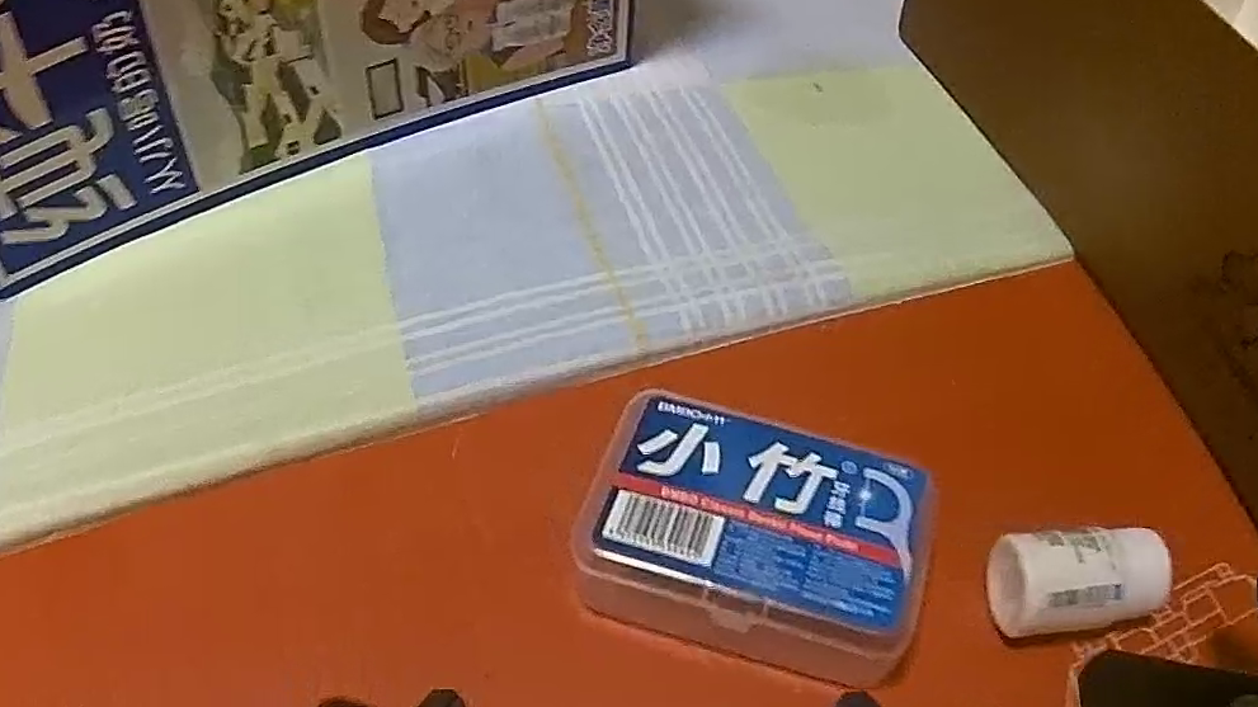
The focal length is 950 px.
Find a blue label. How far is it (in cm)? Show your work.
Position in the image: (730, 502)
Endpoints: (614, 470), (921, 554)
Apparent size = sqrt((921 - 614)**2 + (554 - 470)**2) = 318 px
True size ~ 7.7 cm
Distance = focal length * true size / apparent size = 950 * 7.7 / 318 = 23.0 cm
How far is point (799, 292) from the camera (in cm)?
30.7
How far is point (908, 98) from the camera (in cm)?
37.6
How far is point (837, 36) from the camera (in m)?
0.402
